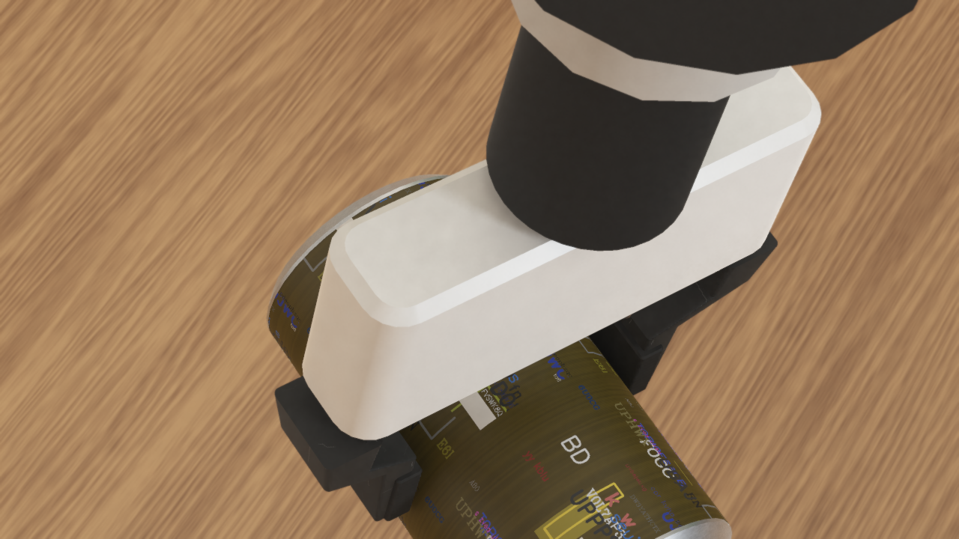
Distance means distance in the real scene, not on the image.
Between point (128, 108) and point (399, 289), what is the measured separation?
4.388ft

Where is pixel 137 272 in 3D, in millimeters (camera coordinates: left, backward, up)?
(220, -1818, -2)

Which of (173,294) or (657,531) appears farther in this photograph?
(173,294)

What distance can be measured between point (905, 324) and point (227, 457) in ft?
1.438

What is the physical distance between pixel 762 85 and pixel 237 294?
1.186 metres

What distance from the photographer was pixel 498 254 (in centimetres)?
60.5

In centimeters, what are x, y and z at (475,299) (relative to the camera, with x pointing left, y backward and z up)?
(0.1, -60.3, -0.6)

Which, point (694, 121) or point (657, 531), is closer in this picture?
point (694, 121)

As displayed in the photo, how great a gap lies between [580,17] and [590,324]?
0.161 metres

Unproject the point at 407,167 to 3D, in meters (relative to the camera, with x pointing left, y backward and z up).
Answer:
(0.048, -1.879, 0.068)

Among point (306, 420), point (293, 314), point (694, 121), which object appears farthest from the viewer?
point (293, 314)

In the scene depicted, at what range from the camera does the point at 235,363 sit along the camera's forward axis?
1.771m

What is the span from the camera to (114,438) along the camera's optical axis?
173.2 centimetres

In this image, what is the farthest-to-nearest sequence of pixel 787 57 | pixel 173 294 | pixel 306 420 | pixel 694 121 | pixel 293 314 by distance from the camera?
pixel 173 294, pixel 293 314, pixel 306 420, pixel 694 121, pixel 787 57

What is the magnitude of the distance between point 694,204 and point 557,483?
3.26 inches

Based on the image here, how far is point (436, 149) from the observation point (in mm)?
1889

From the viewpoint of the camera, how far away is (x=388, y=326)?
594 millimetres

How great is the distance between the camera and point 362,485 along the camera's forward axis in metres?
0.689

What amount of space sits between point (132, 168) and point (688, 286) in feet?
3.961

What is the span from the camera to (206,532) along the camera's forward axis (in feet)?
5.538

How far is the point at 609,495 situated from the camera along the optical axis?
2.209ft

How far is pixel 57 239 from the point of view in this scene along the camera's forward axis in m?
1.835
